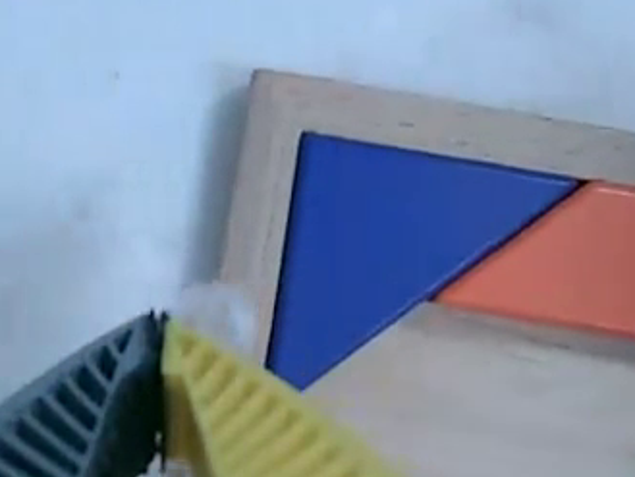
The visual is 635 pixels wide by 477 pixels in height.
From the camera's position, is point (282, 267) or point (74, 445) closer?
point (74, 445)

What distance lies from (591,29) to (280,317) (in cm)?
7.9

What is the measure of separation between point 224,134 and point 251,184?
14 millimetres

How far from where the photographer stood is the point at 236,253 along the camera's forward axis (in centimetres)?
14.6

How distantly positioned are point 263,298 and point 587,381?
0.059 metres

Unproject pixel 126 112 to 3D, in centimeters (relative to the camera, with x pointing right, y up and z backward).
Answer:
(-3.4, 2.2, -15.3)

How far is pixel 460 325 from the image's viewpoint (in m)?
0.157

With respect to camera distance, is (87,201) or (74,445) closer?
(74,445)

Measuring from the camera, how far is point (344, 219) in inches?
5.82

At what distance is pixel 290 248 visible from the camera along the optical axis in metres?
0.146

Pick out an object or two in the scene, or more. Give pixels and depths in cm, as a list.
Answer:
- blue triangle (377, 228): 14.8 cm
- wooden tray (253, 194): 14.6 cm

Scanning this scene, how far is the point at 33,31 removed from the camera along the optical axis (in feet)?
0.496

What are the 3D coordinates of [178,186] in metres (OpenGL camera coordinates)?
(-0.025, 0.009, -0.153)

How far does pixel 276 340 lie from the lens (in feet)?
0.476

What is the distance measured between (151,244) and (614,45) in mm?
92

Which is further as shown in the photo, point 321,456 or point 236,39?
point 236,39

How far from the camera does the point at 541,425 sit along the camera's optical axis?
6.22 inches

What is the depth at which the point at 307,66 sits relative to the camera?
0.518 feet
